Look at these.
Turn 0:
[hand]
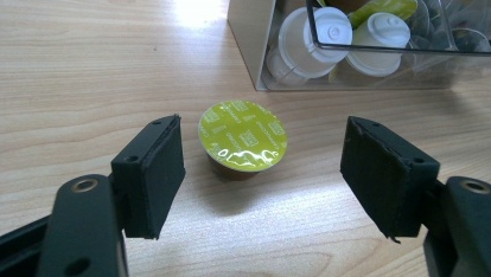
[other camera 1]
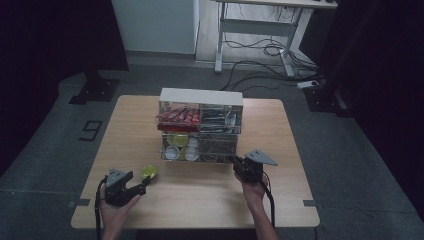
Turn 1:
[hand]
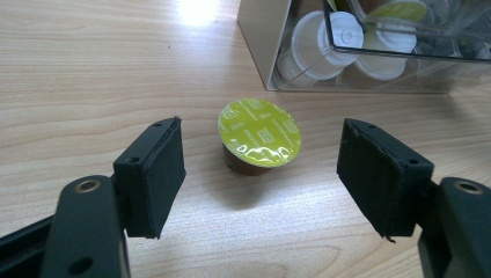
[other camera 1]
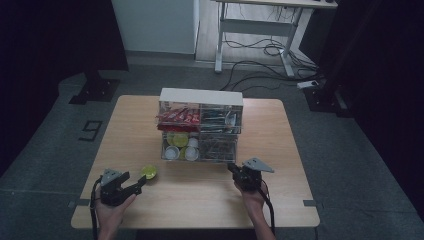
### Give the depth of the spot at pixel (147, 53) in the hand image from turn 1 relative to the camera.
229 millimeters.

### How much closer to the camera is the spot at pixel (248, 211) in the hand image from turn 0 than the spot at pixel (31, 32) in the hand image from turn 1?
49 millimeters.

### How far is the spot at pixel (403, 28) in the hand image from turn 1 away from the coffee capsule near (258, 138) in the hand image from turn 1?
173 millimeters.

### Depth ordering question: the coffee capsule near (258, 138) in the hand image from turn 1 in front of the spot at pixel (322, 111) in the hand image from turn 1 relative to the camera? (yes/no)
Yes.

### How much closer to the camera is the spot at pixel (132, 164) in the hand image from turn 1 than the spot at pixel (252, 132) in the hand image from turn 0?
84 millimeters.

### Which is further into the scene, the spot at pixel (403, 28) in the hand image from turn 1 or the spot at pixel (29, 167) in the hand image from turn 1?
The spot at pixel (403, 28) in the hand image from turn 1.

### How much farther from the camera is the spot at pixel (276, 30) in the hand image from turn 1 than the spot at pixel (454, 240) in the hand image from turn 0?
155 millimeters.

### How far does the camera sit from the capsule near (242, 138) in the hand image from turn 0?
148 millimeters.

